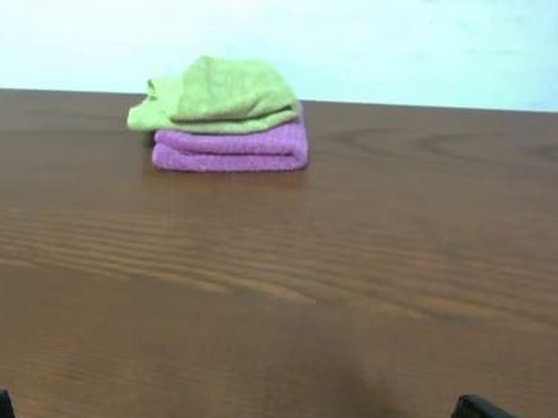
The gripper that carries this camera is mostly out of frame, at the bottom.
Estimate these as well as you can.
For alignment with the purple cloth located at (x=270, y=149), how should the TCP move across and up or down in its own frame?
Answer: right: 4.2 cm, then down: 4.2 cm
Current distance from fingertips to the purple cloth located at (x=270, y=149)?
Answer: roughly 38.8 cm
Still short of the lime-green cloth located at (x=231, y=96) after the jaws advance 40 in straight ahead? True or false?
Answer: false
